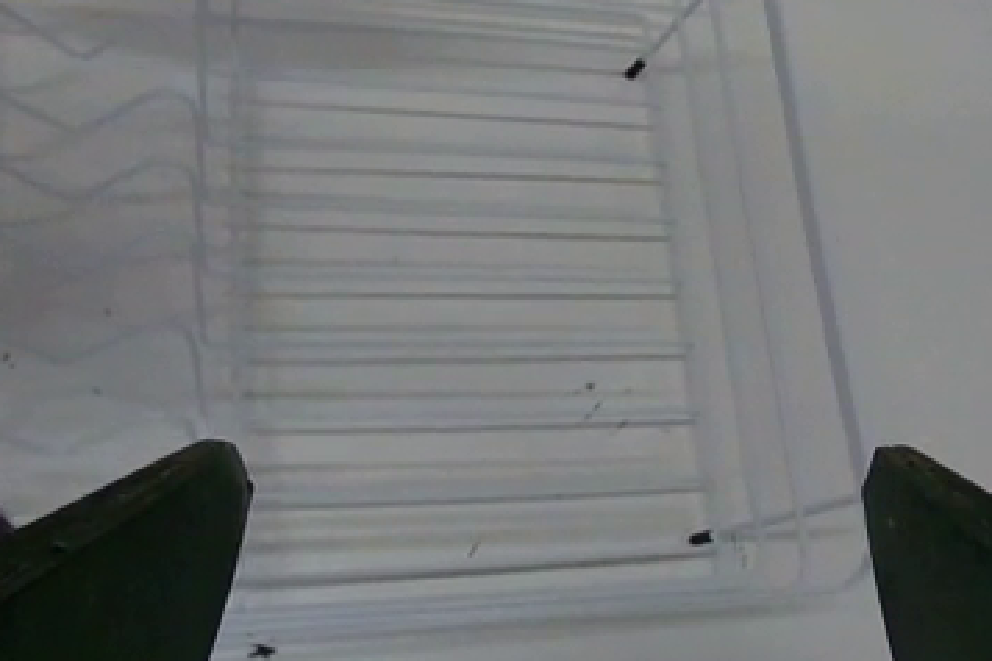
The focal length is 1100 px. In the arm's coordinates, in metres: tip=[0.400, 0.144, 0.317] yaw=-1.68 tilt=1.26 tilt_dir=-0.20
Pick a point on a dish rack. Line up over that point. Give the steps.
Dish rack: pixel (387, 176)
Going straight down, the gripper lands at: (382, 658)
Error right in the picture ~ -0.013 m
Error up in the picture ~ 0.207 m
Picture right, in the arm's axes = (cos(yaw), sin(yaw)) = (cos(-1.68), sin(-1.68)) = (-0.109, -0.994)
Picture up, in the arm's axes = (-sin(yaw), cos(yaw)) = (0.994, -0.109)
Move = error right * picture right + error up * picture up = -0.013 * (-0.109, -0.994) + 0.207 * (0.994, -0.109) = (0.207, -0.010) m
Target = tip + move = (0.400, 0.144) + (0.207, -0.010) = (0.607, 0.134) m
Length of the move = sqrt(0.207**2 + (-0.010)**2) = 0.207 m
Lined up already (within 0.02 m)? 0.207 >= 0.02, so no
